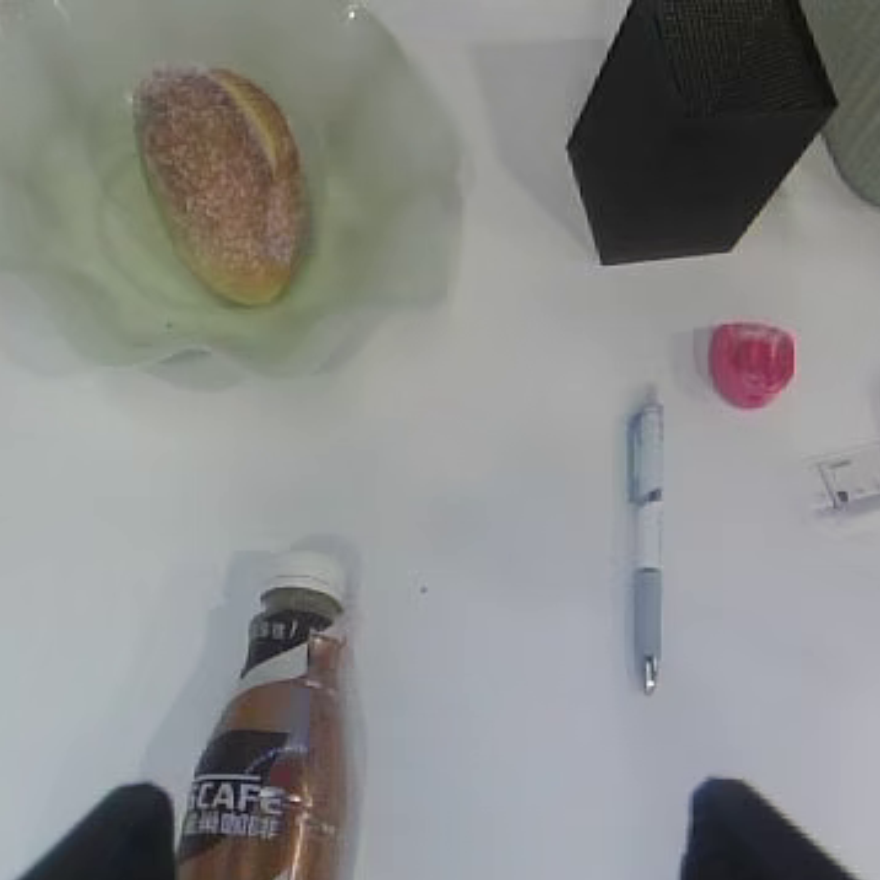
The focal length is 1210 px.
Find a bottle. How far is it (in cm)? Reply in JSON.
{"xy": [269, 792], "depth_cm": 42.2}
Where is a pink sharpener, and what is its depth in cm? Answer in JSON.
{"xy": [748, 355], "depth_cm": 57.1}
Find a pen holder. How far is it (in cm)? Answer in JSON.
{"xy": [711, 97], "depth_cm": 49.9}
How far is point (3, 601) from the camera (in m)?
0.485
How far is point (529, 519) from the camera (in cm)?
54.0
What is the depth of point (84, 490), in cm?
50.7
